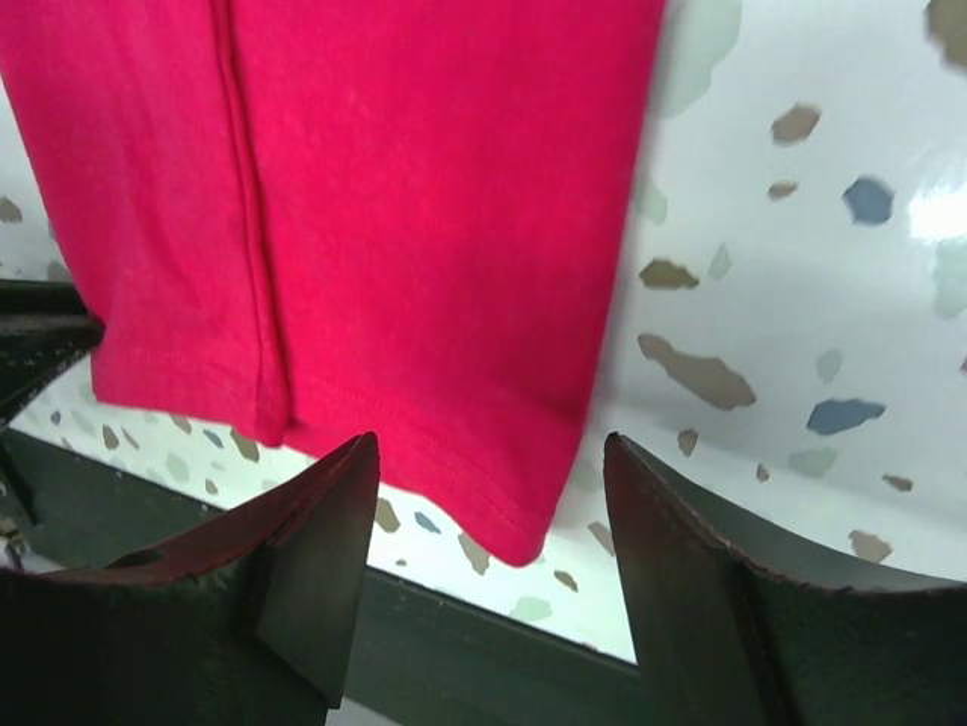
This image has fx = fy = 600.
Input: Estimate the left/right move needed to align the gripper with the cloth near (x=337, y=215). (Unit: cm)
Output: left 4.2 cm
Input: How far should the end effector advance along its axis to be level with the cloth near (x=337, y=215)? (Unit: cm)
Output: 5.6 cm
